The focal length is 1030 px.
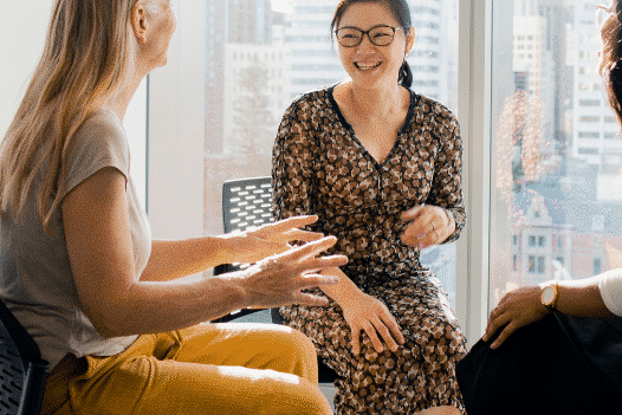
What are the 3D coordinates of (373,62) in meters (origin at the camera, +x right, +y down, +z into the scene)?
(0.16, -0.37, 2.63)

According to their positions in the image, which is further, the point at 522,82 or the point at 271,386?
the point at 522,82

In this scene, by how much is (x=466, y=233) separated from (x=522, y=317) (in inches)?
71.6

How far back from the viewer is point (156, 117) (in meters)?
3.91

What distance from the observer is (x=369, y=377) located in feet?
7.94

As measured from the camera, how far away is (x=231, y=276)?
177 centimetres

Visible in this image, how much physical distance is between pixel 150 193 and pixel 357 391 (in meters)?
1.72

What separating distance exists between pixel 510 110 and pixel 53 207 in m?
2.34

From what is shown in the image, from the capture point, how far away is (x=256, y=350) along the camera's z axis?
2.08m

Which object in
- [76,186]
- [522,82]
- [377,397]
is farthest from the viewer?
[522,82]

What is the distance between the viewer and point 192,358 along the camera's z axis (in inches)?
80.0

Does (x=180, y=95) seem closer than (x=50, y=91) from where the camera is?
No

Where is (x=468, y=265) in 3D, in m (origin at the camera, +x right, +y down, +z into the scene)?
(0.56, 0.20, 3.69)

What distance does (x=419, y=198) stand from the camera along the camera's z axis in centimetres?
269

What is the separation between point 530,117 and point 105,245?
2.35 metres

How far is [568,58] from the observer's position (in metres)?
3.63

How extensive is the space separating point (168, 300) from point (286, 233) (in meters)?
0.53

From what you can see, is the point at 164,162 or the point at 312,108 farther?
the point at 164,162

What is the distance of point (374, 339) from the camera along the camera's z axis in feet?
7.92

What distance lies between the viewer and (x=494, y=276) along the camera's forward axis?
147 inches

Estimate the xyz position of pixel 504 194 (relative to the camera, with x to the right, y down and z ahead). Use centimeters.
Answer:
(68, -5, 369)

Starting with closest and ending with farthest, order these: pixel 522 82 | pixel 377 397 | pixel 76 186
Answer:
pixel 76 186 → pixel 377 397 → pixel 522 82

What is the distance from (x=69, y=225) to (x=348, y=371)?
3.34 feet
